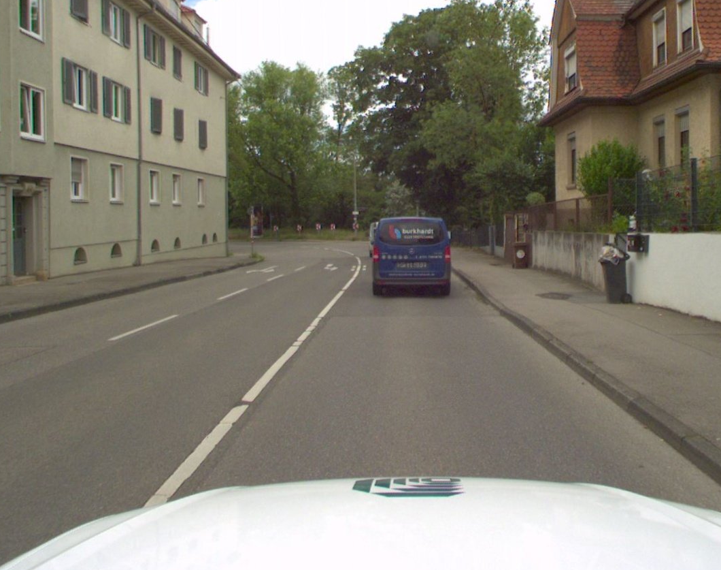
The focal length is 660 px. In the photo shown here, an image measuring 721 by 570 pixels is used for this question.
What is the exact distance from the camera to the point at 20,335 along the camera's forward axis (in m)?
10.8

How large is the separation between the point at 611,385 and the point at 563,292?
8.97 metres

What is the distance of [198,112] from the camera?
34.3 m

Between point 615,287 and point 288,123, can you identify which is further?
point 288,123

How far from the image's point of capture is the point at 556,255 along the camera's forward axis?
18.7 m

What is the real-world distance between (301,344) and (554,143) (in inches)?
823

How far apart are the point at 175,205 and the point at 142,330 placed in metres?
21.8

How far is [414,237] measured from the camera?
14.7m

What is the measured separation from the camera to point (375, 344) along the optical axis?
8.72 meters

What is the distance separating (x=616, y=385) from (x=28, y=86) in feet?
59.9

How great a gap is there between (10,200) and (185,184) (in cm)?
1478

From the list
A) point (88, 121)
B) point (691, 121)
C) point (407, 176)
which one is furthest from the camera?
point (407, 176)

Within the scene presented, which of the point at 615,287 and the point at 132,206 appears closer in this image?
the point at 615,287

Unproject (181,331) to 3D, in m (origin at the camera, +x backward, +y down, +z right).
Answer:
(-10.44, 0.67, -2.71)

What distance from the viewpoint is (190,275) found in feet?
75.8

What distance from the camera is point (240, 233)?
78.3 m

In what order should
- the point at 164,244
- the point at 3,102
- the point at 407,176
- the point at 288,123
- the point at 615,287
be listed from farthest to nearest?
the point at 288,123, the point at 407,176, the point at 164,244, the point at 3,102, the point at 615,287

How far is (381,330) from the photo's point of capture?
10.2 m

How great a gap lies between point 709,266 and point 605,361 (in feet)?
12.5

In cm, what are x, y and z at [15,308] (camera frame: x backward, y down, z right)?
(-1314, 39, -656)

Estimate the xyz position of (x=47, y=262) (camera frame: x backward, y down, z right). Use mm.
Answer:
(-20446, -738, -9305)

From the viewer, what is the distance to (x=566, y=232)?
691 inches
